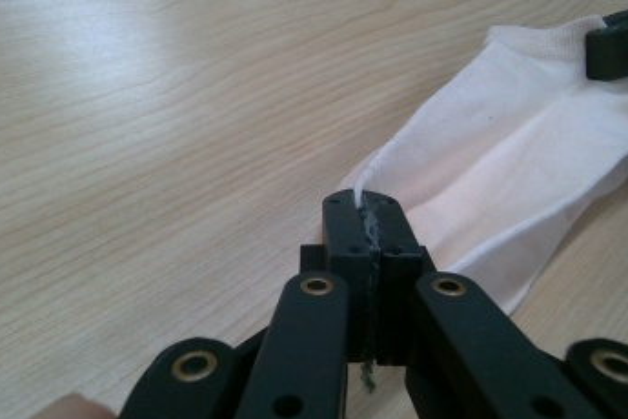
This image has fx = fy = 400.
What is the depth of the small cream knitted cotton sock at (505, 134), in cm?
18.7
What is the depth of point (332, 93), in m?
0.199
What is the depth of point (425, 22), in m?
0.255
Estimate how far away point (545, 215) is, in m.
0.161
